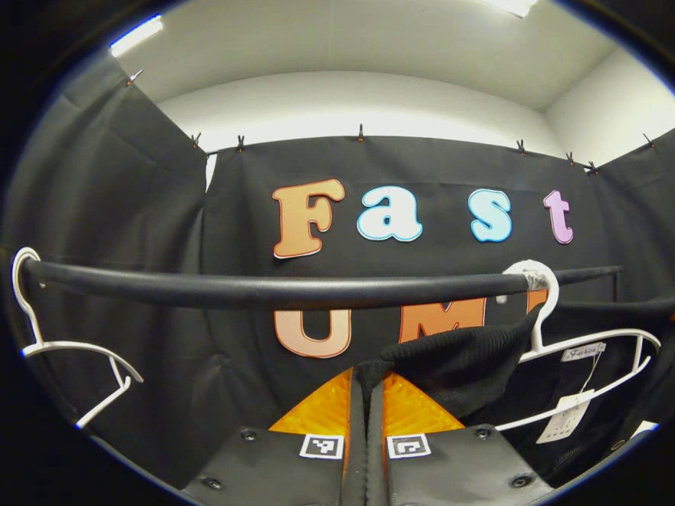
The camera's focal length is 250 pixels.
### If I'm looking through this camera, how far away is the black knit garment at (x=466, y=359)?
12.6 cm

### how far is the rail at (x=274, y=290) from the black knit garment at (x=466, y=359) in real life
12.4 cm

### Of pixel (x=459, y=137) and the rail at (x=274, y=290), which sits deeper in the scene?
pixel (x=459, y=137)

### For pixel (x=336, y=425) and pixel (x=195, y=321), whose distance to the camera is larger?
pixel (x=195, y=321)

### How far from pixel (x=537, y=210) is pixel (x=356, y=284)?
100.1 cm

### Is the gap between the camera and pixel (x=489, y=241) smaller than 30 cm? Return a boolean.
false

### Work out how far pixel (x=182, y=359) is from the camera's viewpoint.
63.7 cm

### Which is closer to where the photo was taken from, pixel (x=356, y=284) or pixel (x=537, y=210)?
pixel (x=356, y=284)

